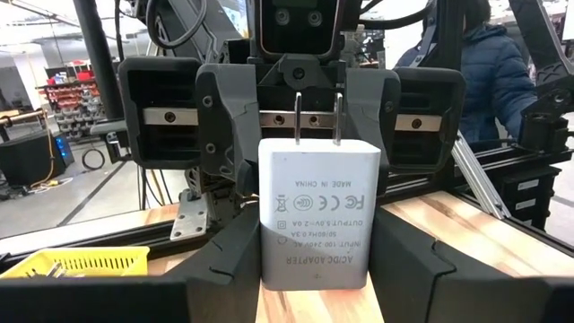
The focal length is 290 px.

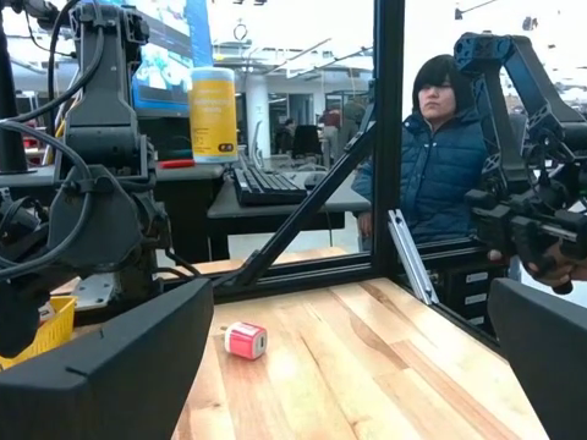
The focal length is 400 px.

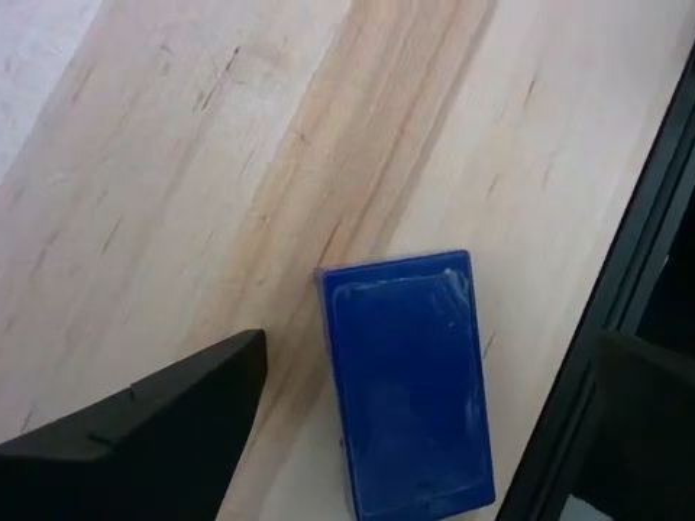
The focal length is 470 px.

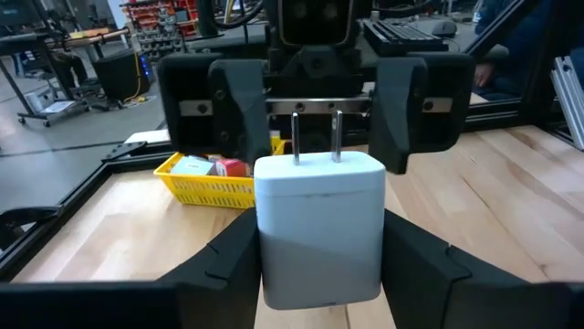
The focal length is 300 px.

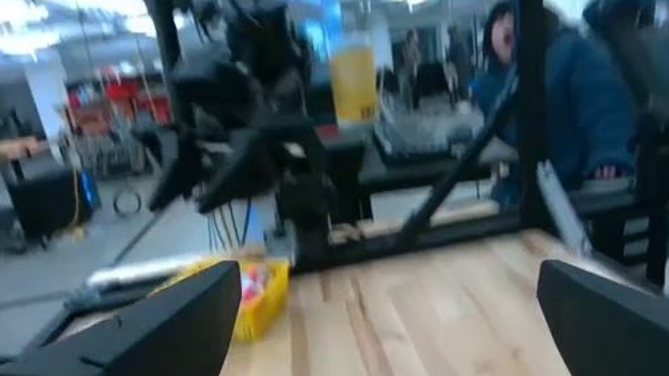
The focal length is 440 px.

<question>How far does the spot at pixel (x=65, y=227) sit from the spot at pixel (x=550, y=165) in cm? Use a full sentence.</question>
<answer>The estimated distance from the spot at pixel (x=65, y=227) to the spot at pixel (x=550, y=165) is 446.2 cm.</answer>
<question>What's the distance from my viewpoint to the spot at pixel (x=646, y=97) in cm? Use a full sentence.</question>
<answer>The z-distance from the camera to the spot at pixel (x=646, y=97) is 66.5 cm.</answer>
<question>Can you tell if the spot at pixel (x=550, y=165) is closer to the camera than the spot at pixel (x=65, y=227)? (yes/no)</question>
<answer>yes</answer>
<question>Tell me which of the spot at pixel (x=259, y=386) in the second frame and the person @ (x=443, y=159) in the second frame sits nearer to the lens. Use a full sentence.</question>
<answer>Weighing the spot at pixel (x=259, y=386) in the second frame against the person @ (x=443, y=159) in the second frame for camera distance, the nearer is the spot at pixel (x=259, y=386) in the second frame.</answer>
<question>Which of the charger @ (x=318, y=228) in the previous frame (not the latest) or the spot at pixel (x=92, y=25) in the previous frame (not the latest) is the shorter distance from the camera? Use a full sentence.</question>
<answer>Of the two, the charger @ (x=318, y=228) in the previous frame (not the latest) and the spot at pixel (x=92, y=25) in the previous frame (not the latest), the one nearest the camera is the charger @ (x=318, y=228) in the previous frame (not the latest).</answer>
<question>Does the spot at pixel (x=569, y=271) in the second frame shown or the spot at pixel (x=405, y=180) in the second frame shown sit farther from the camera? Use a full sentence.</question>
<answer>Between the spot at pixel (x=569, y=271) in the second frame shown and the spot at pixel (x=405, y=180) in the second frame shown, the greater distance from the camera belongs to the spot at pixel (x=405, y=180) in the second frame shown.</answer>
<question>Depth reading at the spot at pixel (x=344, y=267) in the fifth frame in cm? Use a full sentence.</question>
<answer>The spot at pixel (x=344, y=267) in the fifth frame appears at a camera distance of 66.9 cm.</answer>
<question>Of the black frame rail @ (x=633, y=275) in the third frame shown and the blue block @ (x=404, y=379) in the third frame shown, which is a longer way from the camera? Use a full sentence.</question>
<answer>Ranking the black frame rail @ (x=633, y=275) in the third frame shown and the blue block @ (x=404, y=379) in the third frame shown by depth, the farther comes out as the black frame rail.</answer>
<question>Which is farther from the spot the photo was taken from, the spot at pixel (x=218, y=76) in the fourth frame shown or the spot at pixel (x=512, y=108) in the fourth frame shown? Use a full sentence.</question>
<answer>Between the spot at pixel (x=218, y=76) in the fourth frame shown and the spot at pixel (x=512, y=108) in the fourth frame shown, the one lying at greater depth is the spot at pixel (x=512, y=108) in the fourth frame shown.</answer>
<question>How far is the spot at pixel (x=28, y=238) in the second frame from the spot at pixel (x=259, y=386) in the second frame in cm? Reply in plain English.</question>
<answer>Straight-line distance, the spot at pixel (x=28, y=238) in the second frame to the spot at pixel (x=259, y=386) in the second frame: 23.7 cm.</answer>
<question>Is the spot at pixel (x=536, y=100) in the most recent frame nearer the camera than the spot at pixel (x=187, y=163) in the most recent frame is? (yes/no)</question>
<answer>no</answer>
